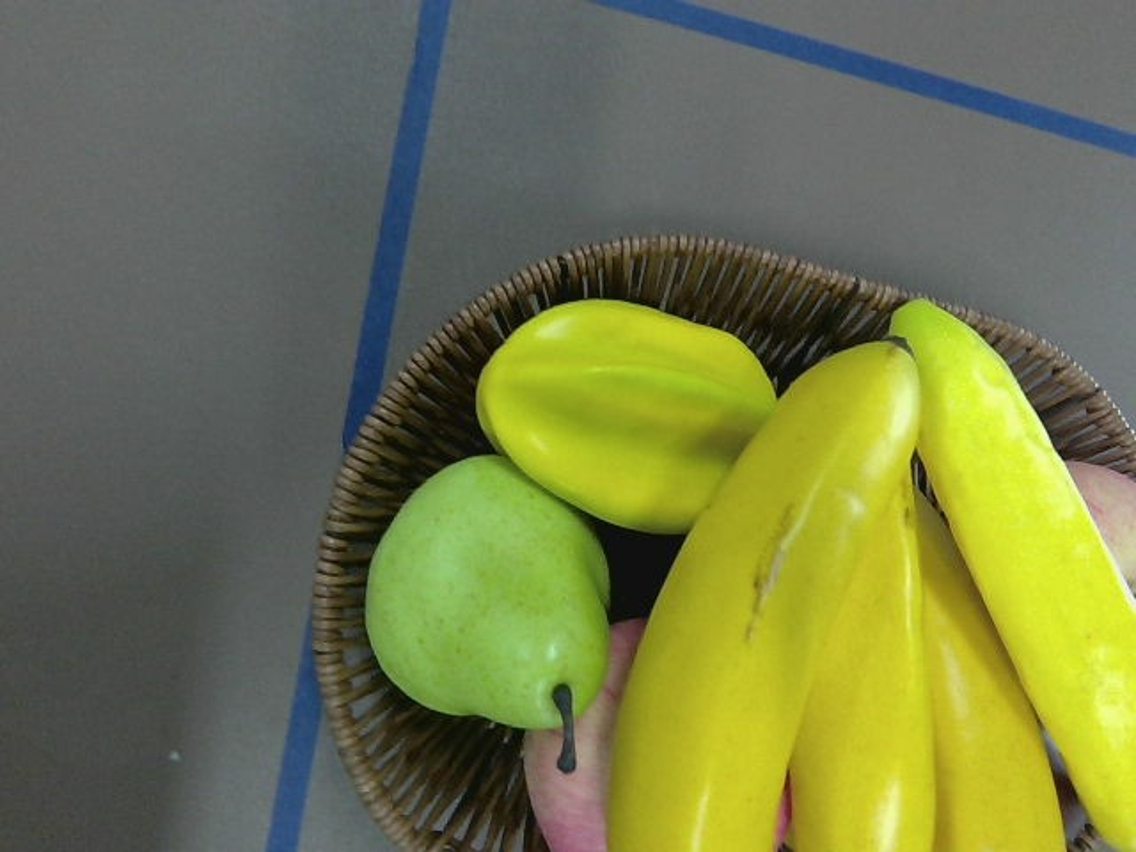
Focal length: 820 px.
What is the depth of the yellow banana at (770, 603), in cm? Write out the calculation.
Real size: about 4.1 cm
Opposite edges: (672, 568), (829, 624)
Size in the image = sqrt((829 - 672)^2 + (624 - 568)^2) = 167 px
Distance from the camera = focal length * real size / size in the image = 820 * 4.1 / 167 = 20.1 cm
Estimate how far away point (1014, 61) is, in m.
0.346
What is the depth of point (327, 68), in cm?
28.2
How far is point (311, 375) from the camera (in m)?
0.281
